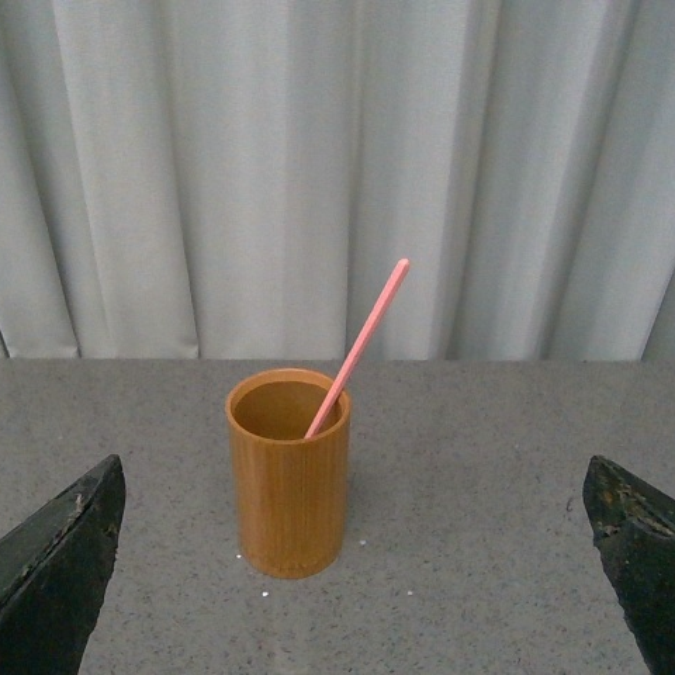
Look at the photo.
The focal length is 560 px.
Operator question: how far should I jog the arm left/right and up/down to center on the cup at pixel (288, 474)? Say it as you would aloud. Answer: Left one centimetre / down seventeen centimetres
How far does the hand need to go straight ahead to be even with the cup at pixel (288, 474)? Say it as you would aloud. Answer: Nineteen centimetres
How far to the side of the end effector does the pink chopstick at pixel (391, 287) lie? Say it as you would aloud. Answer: Right five centimetres
